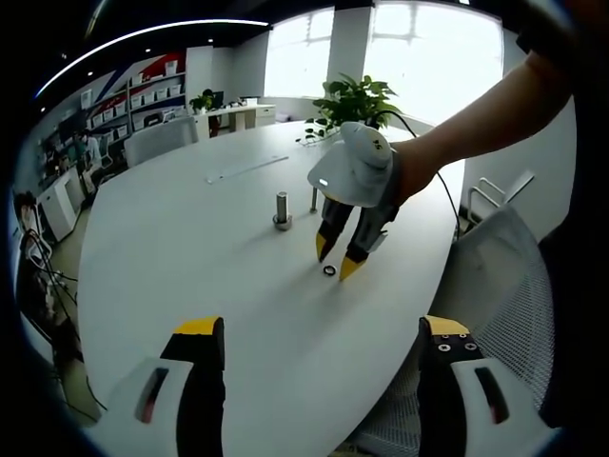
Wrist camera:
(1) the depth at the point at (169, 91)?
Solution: It's about 267 cm away.
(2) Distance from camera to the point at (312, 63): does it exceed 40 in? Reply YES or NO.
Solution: YES
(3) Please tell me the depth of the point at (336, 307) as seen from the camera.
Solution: It's 24 cm away.
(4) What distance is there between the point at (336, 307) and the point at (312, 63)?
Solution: I'd say 355 cm.
